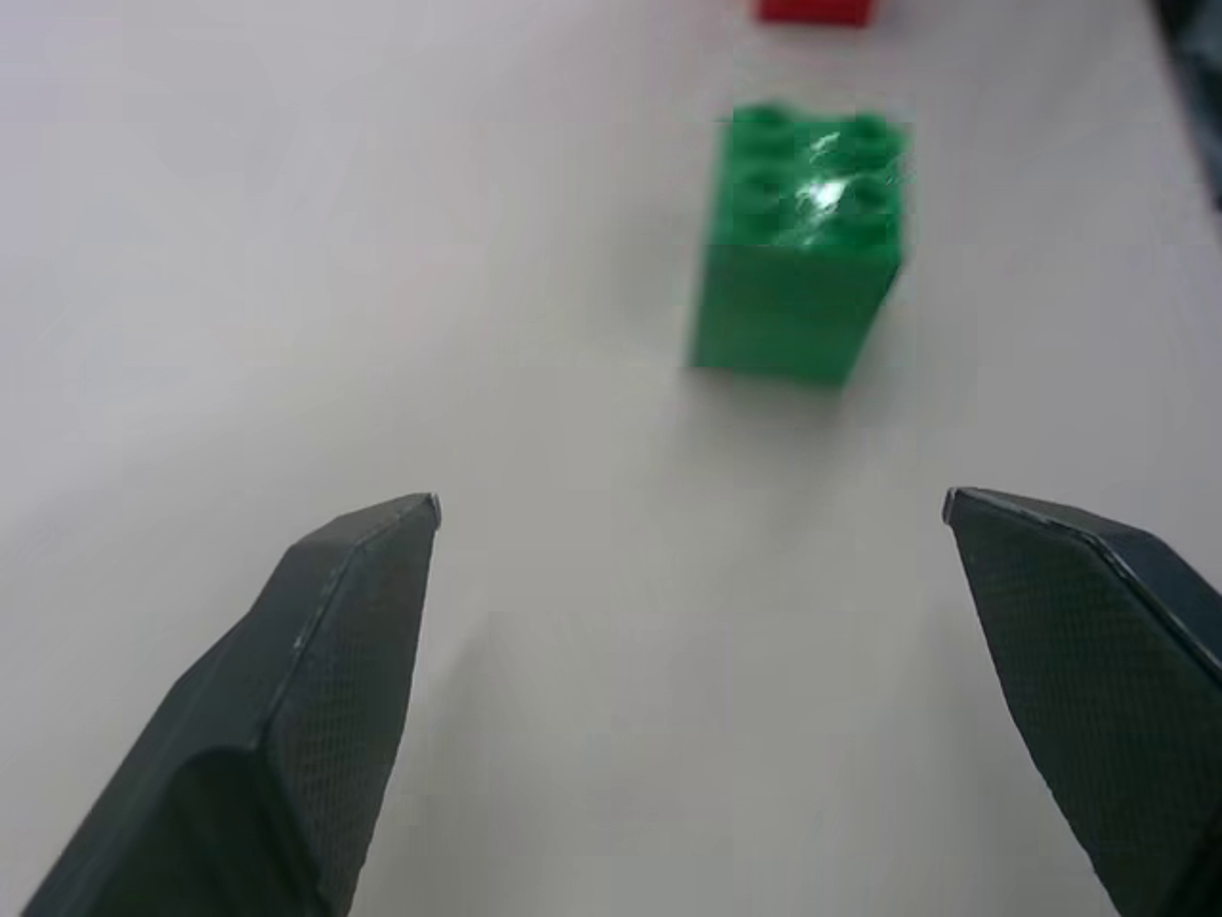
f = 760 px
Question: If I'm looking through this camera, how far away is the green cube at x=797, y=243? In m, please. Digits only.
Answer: 0.121

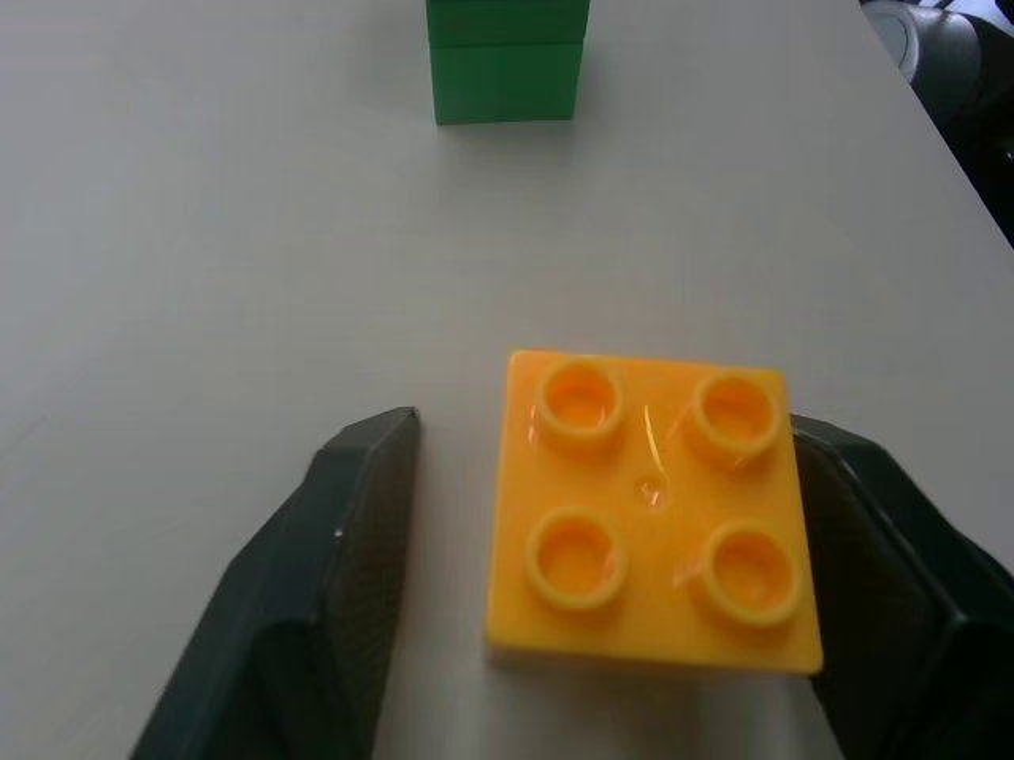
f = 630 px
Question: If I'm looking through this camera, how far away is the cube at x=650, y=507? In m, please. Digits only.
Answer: 0.074

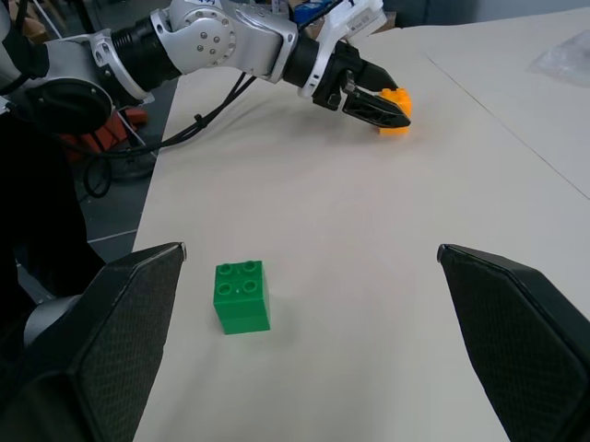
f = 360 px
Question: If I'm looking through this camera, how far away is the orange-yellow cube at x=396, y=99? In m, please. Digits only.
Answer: 0.385

